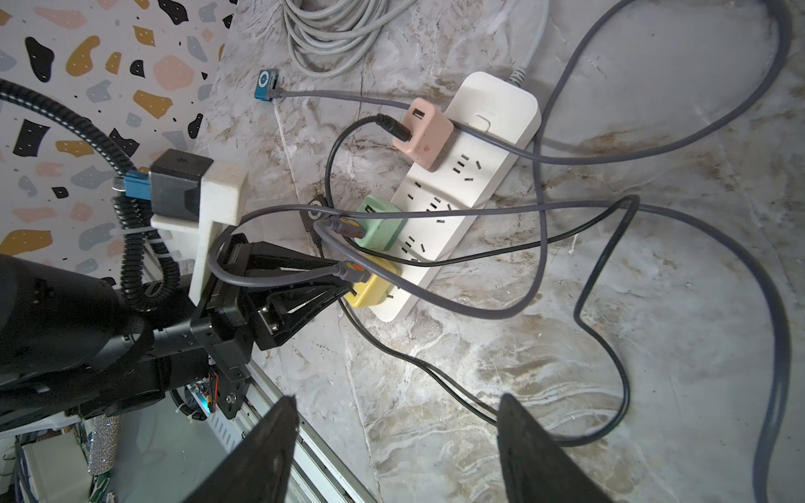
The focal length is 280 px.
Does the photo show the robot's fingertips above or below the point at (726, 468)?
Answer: above
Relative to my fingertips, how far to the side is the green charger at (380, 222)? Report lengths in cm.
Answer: 1.5 cm left
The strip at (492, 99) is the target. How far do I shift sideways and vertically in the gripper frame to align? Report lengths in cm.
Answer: 7.9 cm right / 8.7 cm up
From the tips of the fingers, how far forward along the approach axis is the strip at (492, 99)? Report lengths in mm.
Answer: 206 mm
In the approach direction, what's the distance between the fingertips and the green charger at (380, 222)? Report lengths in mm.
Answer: 160 mm
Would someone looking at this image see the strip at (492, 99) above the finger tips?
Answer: yes
